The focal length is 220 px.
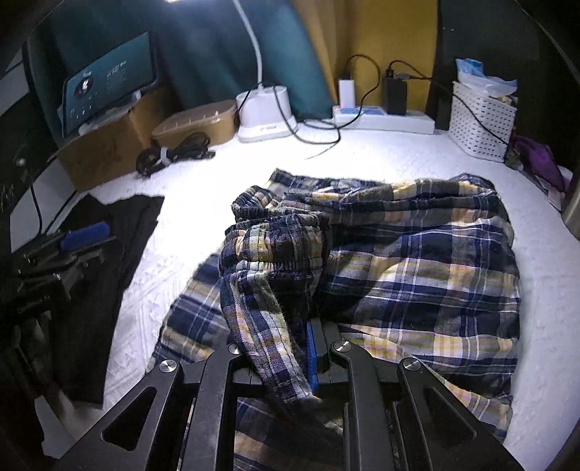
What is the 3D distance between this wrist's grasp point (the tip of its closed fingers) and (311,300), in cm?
3.2

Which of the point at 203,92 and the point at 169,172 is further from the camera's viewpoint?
the point at 203,92

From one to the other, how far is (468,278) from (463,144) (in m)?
0.32

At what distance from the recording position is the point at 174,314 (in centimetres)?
14.4

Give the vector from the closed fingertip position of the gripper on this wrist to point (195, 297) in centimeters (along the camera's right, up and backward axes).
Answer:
(-6.9, 0.0, -2.2)

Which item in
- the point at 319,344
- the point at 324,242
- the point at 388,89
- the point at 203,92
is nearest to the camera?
the point at 319,344

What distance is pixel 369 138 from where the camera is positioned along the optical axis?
0.31m

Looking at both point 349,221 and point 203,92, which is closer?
point 349,221

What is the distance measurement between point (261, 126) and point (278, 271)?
350 mm

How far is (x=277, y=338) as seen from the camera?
0.08 m

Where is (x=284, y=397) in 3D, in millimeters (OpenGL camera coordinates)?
(-1, -56, -70)

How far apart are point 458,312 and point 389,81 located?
14.55 inches

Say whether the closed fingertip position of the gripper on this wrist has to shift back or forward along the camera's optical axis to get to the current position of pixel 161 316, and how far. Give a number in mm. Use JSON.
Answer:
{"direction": "forward", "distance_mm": 36}

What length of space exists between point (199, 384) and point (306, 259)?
6.7 centimetres

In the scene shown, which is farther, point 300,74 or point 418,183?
point 300,74

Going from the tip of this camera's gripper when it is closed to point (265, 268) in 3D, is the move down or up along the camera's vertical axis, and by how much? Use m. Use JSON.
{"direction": "up", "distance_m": 0.028}

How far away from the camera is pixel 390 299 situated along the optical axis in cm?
11.1

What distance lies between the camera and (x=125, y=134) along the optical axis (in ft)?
0.94

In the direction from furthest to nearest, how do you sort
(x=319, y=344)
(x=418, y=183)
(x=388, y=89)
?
(x=388, y=89)
(x=418, y=183)
(x=319, y=344)

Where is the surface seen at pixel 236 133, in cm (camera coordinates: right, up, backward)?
(-9.7, 21.9, -37.6)

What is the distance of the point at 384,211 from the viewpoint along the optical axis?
12.1cm

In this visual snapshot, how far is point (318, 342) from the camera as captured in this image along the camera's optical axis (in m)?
0.08

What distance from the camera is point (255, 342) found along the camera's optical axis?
7.9 centimetres

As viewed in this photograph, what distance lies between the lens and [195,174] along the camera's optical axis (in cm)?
29.9

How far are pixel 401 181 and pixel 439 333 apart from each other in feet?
0.63

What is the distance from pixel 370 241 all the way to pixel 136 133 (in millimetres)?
414

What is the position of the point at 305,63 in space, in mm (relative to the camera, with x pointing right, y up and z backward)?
(29, 297, -267)
